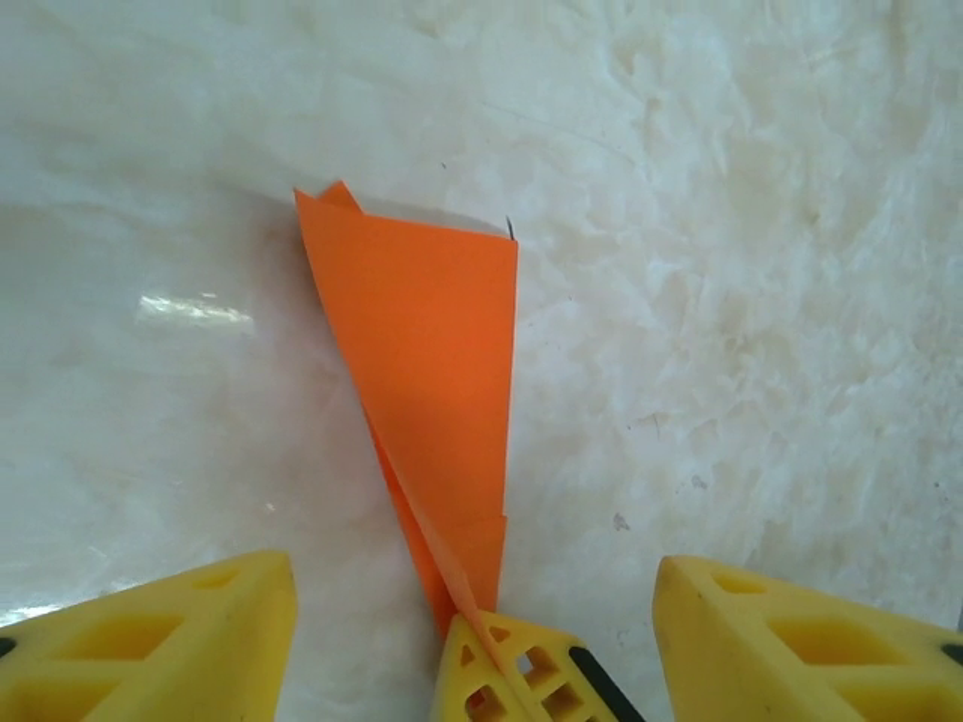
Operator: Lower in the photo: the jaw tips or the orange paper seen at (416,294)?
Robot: The jaw tips are lower in the photo.
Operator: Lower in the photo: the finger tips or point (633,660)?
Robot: In the photo, point (633,660) appears lower than the finger tips.
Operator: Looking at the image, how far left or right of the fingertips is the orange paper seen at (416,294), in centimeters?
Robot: 2 cm to the left to line up with the orange paper seen at (416,294).
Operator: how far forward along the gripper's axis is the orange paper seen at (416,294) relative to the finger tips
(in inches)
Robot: 4 in in the pointing direction.
